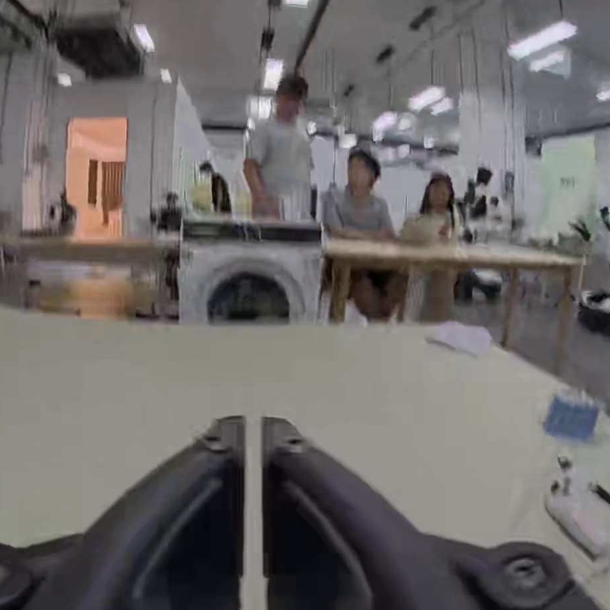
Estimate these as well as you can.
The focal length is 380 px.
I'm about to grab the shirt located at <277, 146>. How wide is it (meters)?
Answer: Roughly 0.35 m
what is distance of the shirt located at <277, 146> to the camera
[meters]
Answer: Roughly 2.08 m
